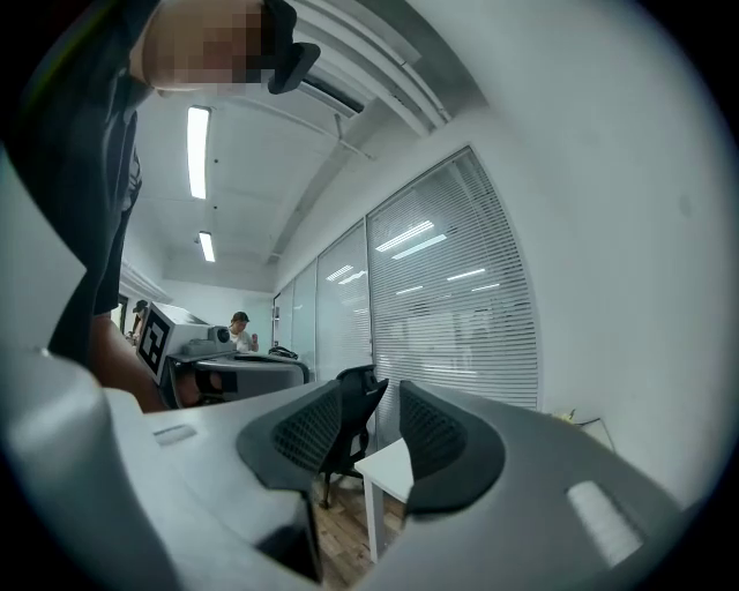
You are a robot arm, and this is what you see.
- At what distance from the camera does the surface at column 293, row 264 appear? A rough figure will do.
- 3.9 meters
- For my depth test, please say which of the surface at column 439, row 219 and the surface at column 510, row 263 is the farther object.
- the surface at column 439, row 219
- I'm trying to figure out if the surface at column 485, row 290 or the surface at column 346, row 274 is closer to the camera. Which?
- the surface at column 485, row 290
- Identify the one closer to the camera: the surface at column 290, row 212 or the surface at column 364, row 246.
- the surface at column 364, row 246
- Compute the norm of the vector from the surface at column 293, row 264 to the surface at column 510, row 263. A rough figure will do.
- 4.0 meters
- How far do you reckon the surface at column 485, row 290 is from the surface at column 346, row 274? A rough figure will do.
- 1.5 meters
